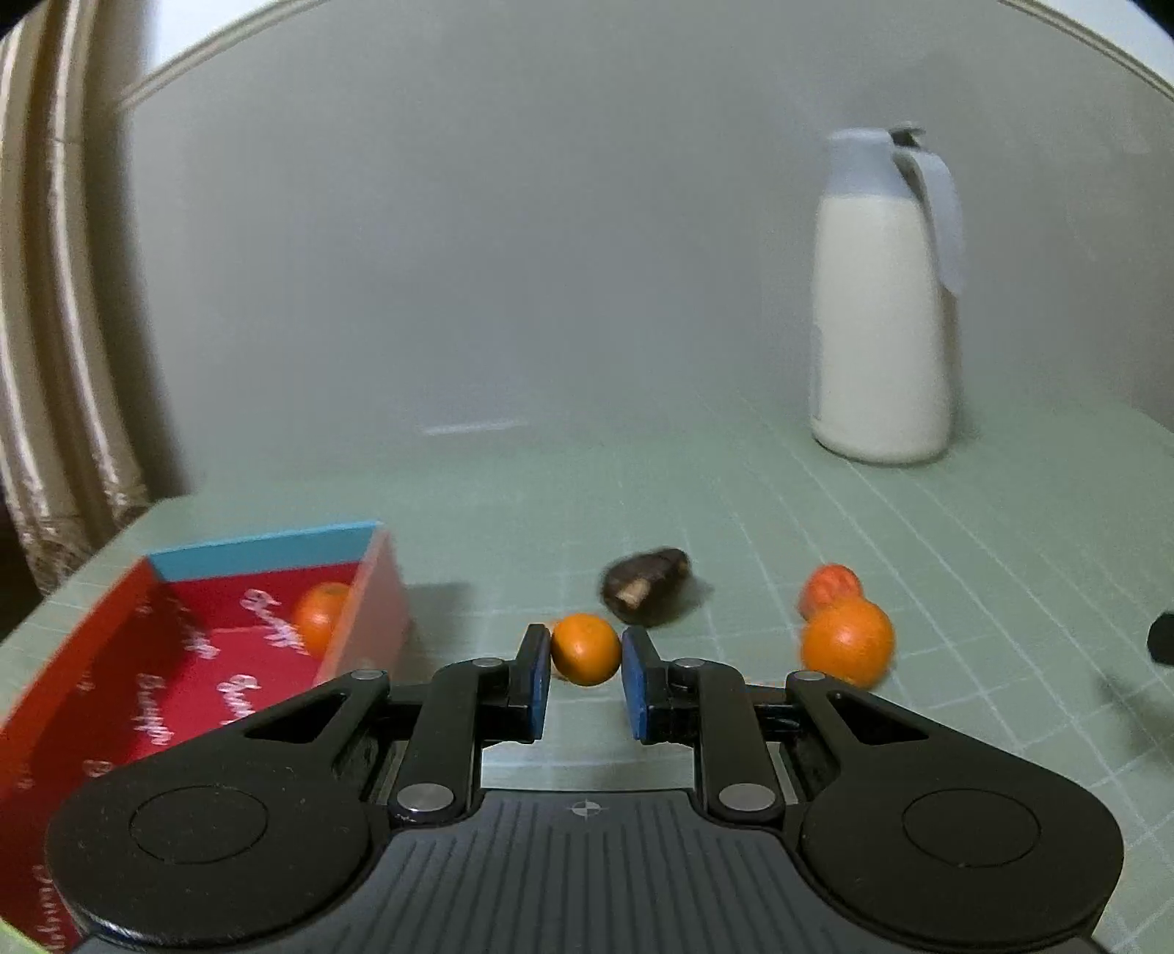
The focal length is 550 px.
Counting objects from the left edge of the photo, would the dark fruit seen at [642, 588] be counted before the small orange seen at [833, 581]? yes
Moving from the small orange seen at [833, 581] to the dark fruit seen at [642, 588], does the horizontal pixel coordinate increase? no
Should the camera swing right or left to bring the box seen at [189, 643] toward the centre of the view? left
